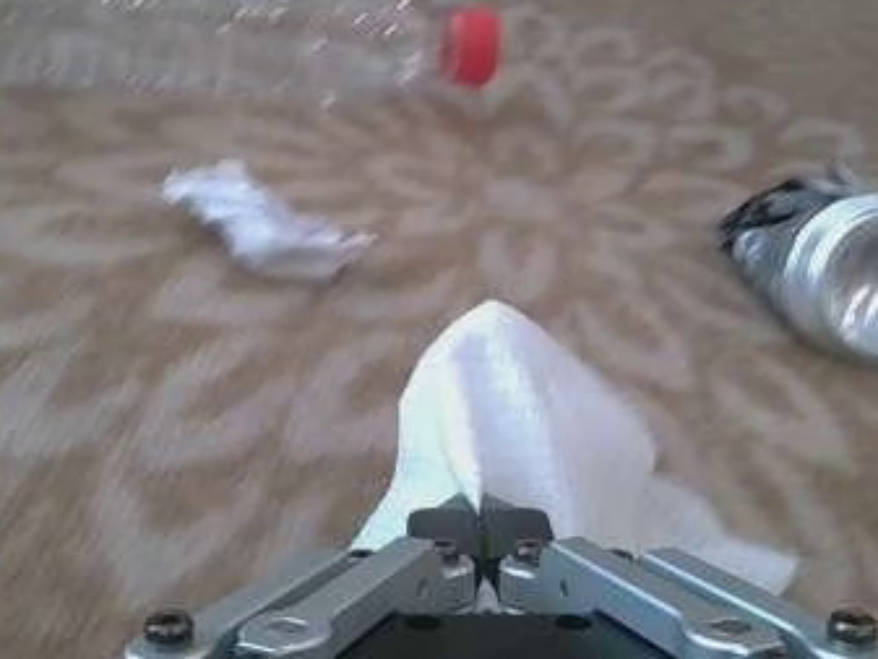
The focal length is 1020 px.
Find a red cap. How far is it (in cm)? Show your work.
Pixel: (472, 24)
Edge pixels: (468, 84), (477, 9)
Size in the image = √((477 − 468)² + (84 − 9)²) = 76 px
True size ≈ 3.0 cm
Distance from the camera = focal length × true size / size in the image = 1020 × 3.0 / 76 = 40.3 cm
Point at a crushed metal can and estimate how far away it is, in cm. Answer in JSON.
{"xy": [871, 272], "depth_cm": 35.2}
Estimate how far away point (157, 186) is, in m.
0.362
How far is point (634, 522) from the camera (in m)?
0.256
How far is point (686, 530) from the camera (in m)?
0.272
